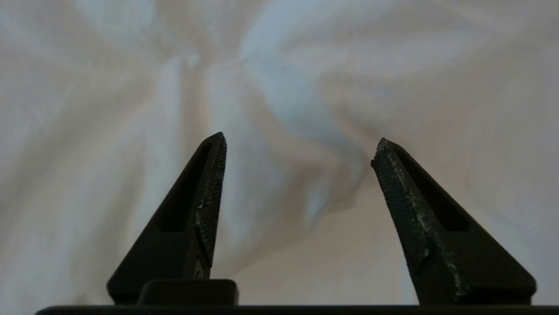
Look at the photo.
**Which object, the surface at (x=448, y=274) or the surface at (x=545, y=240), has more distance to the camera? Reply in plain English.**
The surface at (x=545, y=240), it's more distant.

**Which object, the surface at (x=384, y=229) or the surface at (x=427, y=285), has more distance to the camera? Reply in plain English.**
The surface at (x=384, y=229), it's more distant.

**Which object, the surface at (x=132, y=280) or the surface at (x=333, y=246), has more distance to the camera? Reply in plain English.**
The surface at (x=333, y=246), it's more distant.

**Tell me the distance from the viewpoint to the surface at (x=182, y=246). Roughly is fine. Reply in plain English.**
7 centimeters or so.

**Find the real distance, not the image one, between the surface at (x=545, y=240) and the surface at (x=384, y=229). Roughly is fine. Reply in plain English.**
I'd say 10 centimeters.

